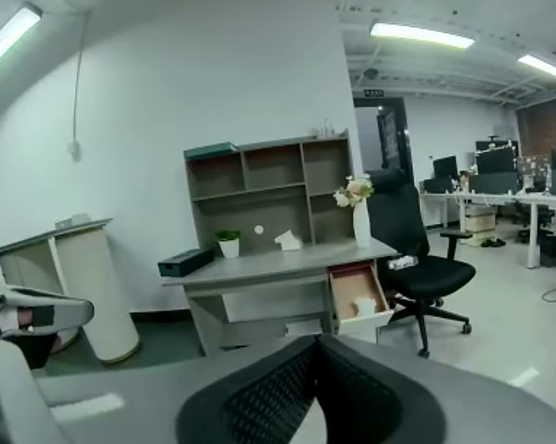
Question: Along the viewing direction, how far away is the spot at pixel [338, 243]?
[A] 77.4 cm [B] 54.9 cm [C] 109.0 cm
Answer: C

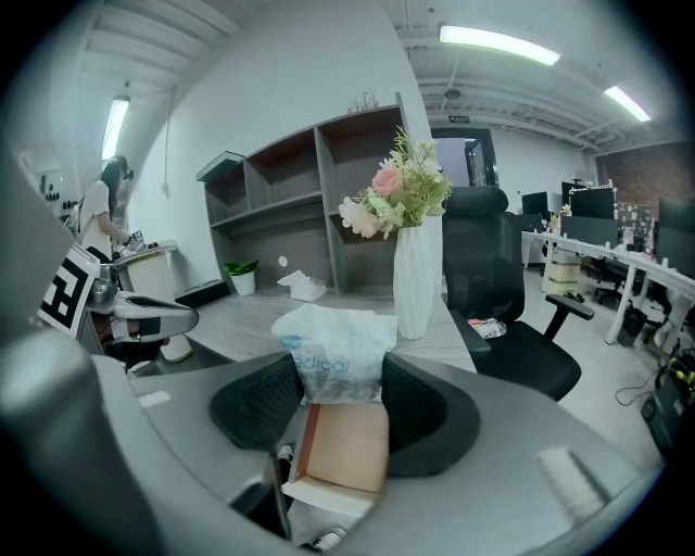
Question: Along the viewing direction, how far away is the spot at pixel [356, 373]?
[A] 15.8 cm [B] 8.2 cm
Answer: B

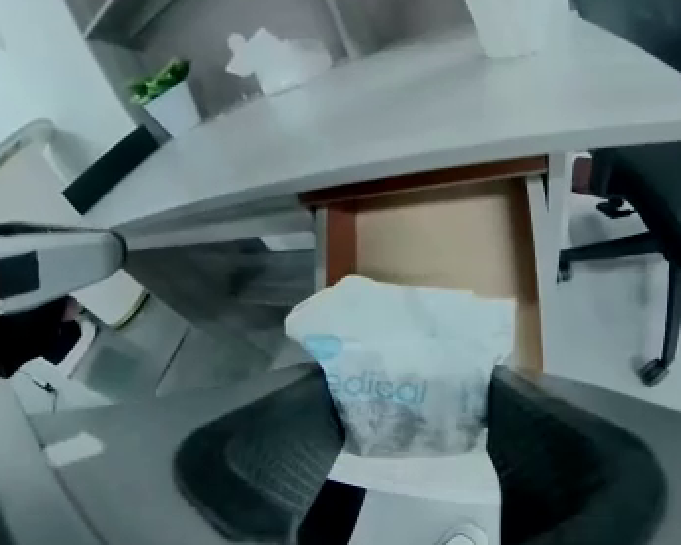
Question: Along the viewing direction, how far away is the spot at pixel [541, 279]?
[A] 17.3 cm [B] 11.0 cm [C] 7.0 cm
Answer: A

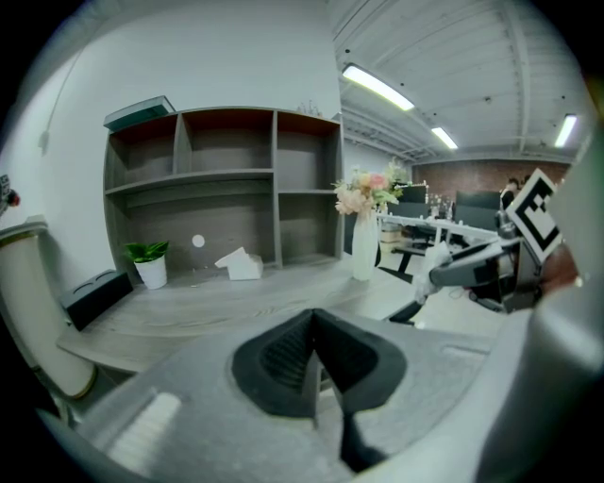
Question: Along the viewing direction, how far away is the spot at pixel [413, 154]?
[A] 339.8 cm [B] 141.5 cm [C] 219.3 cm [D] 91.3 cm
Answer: A

